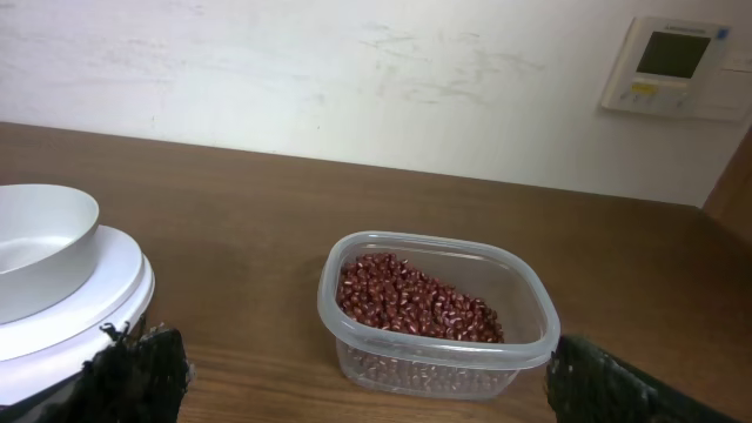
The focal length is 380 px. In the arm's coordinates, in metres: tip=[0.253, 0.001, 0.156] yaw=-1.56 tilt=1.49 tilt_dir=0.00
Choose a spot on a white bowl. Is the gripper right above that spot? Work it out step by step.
White bowl: pixel (48, 212)
Where the gripper would land: below the image
Gap right in the image ~ -0.253 m
Gap up in the image ~ 0.198 m
Image right, in the arm's axes = (cos(yaw), sin(yaw)) = (cos(-1.56), sin(-1.56)) = (0.011, -1.000)
Image up, in the arm's axes = (-sin(yaw), cos(yaw)) = (1.000, 0.011)
Move = gap right * image right + gap up * image up = -0.253 * (0.011, -1.000) + 0.198 * (1.000, 0.011) = (0.195, 0.255) m
Goal = tip + move = (0.253, 0.001) + (0.195, 0.255) = (0.448, 0.256) m
Length of the move = sqrt(0.195**2 + 0.255**2) = 0.321 m
Lined up (within 0.02 m)? 0.321 >= 0.02, so no
